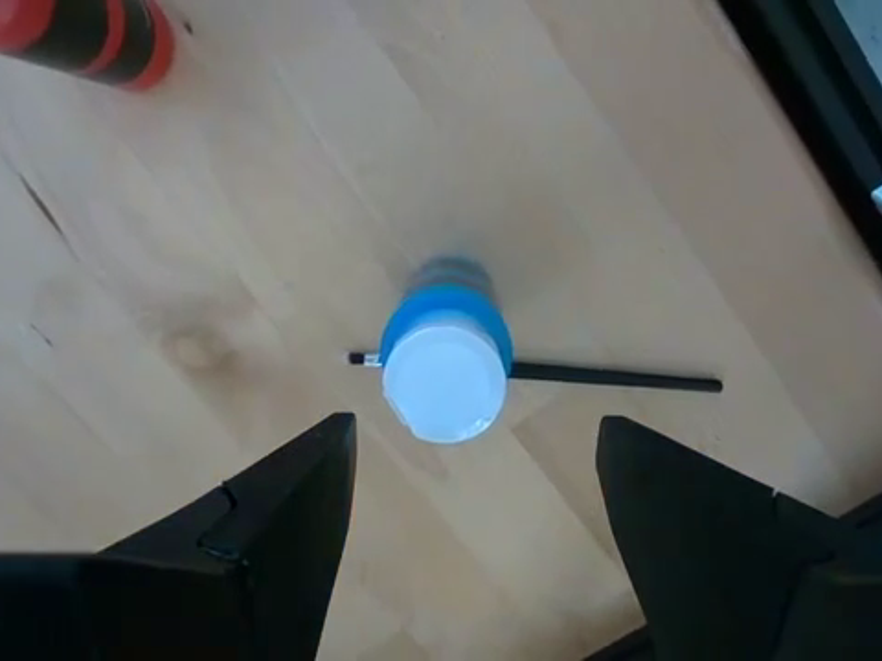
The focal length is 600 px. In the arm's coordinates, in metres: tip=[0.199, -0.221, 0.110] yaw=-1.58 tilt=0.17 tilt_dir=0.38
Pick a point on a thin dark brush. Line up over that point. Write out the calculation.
Thin dark brush: at (618, 382)
Spot straight below the gripper: (473, 407)
Offset right in the picture: about 0.057 m
Offset up in the picture: about -0.020 m, ignoring height (the point only appears above the landing spot because of the viewpoint)
Picture right, in the arm's axes = (cos(yaw), sin(yaw)) = (cos(-1.58), sin(-1.58)) = (-0.009, -1.000)
Picture up, in the arm's axes = (-sin(yaw), cos(yaw)) = (1.000, -0.009)
Move = offset right * picture right + offset up * picture up = 0.057 * (-0.009, -1.000) + (-0.020) * (1.000, -0.009) = (-0.021, -0.057) m
Goal = tip + move = (0.199, -0.221) + (-0.021, -0.057) = (0.178, -0.278) m
Distance to move = sqrt((-0.021)^2 + (-0.057)^2) = 0.061 m
Lined up before moving (within 0.02 m)? 0.061 >= 0.02, so no
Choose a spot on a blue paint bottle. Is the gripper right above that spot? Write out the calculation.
Blue paint bottle: at (445, 353)
Spot straight below the gripper: (473, 407)
Offset right in the picture: about -0.006 m
Offset up in the picture: about 0.012 m
Picture right, in the arm's axes = (cos(yaw), sin(yaw)) = (cos(-1.58), sin(-1.58)) = (-0.009, -1.000)
Picture up, in the arm's axes = (-sin(yaw), cos(yaw)) = (1.000, -0.009)
Move = offset right * picture right + offset up * picture up = -0.006 * (-0.009, -1.000) + 0.012 * (1.000, -0.009) = (0.012, 0.006) m
Goal = tip + move = (0.199, -0.221) + (0.012, 0.006) = (0.211, -0.215) m
Distance to move = sqrt(0.012^2 + 0.006^2) = 0.013 m
Lined up (within 0.02 m)? 0.013 < 0.02, so yes
